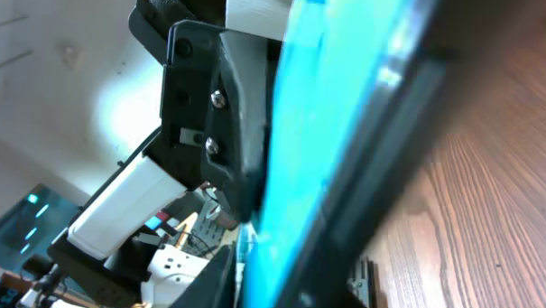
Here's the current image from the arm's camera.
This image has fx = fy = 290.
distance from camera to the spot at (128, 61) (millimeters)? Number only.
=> 2726
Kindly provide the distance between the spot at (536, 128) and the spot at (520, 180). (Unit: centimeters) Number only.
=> 9.8
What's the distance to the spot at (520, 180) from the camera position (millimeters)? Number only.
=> 427
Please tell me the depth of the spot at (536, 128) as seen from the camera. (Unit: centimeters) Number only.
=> 45.7
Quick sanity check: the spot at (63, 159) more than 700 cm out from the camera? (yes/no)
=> No.
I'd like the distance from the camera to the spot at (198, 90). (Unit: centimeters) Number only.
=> 13.2
